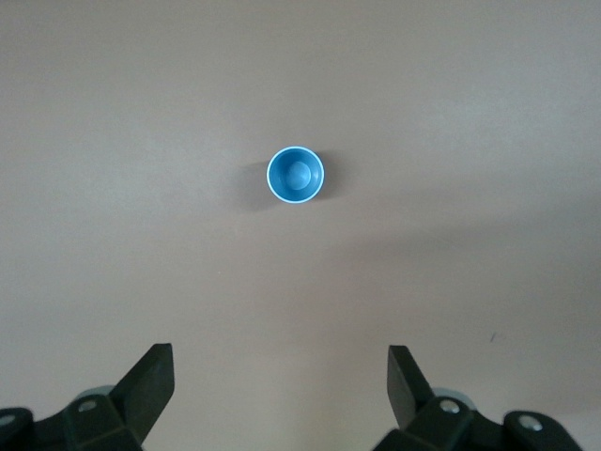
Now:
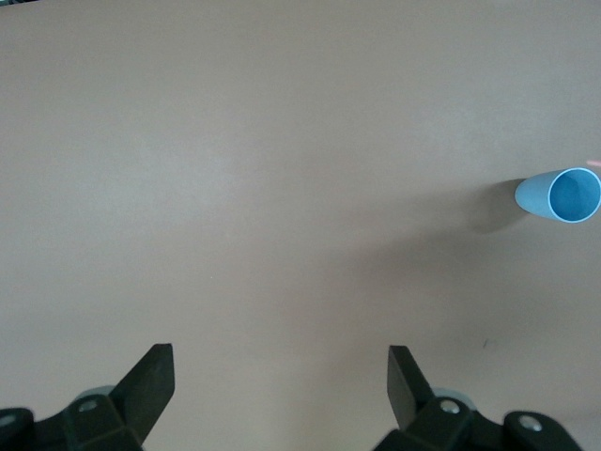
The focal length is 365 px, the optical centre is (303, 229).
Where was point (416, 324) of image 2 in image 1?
[425, 318]
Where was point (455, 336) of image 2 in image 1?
[464, 330]
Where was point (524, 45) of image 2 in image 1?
[537, 37]
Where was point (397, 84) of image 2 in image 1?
[408, 75]
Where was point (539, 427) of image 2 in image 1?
on the gripper
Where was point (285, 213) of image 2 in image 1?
[294, 207]
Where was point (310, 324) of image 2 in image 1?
[318, 319]
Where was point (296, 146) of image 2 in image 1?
[305, 138]
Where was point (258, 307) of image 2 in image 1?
[266, 302]
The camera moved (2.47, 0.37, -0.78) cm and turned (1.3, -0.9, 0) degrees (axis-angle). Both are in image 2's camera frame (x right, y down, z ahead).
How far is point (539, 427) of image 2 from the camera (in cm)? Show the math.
Same point in image 1: it moves with the camera, so can't triangulate
Estimated depth ~ 9.3 cm
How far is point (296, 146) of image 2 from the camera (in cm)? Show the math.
Same point in image 1: (305, 138)
Lens distortion: small
Without the rotation = (305, 138) rotated by (-1.3, 0.9, 0) degrees = (311, 147)
Disparity in x = 311 - 296 = 15 px
Pixels from centre = 311 - 303 = 8 px
Depth = (focal length * move right - pixels from centre * move ahead) / disparity = (365 * 2.47 - 8 * (-0.78)) / 15 = (901.55 - (-6.24)) / 15 = 907.79 / 15 = 60.5 cm
